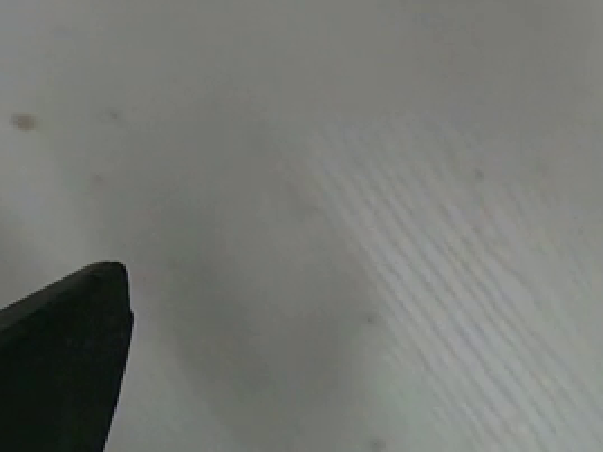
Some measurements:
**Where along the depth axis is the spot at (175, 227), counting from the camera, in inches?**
9.7

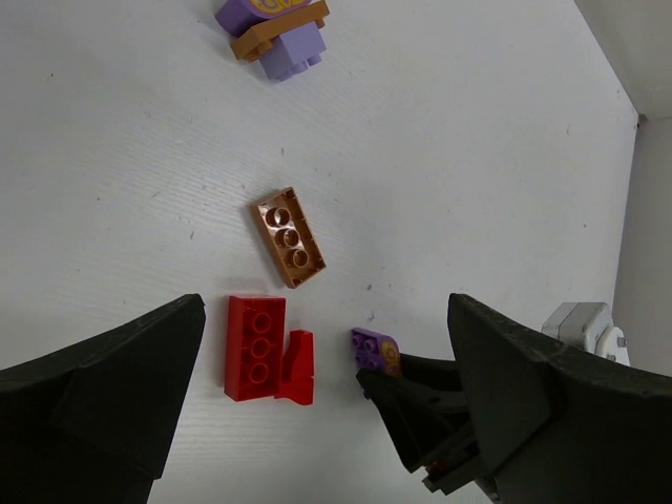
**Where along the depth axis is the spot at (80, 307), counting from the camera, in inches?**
8.5

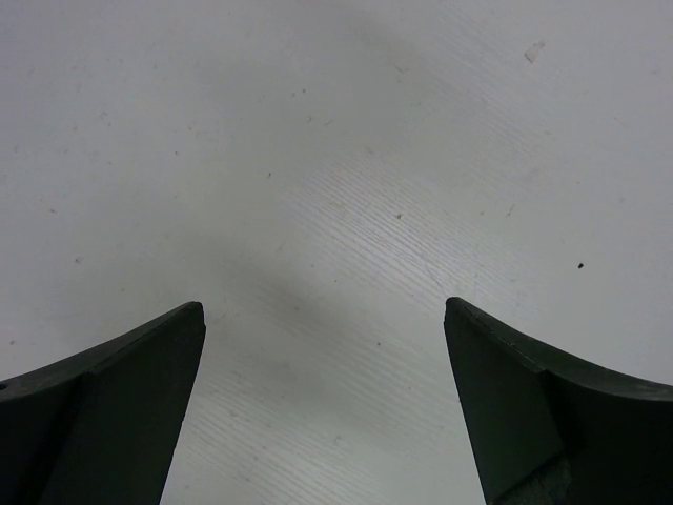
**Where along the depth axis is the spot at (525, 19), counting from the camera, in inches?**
11.1

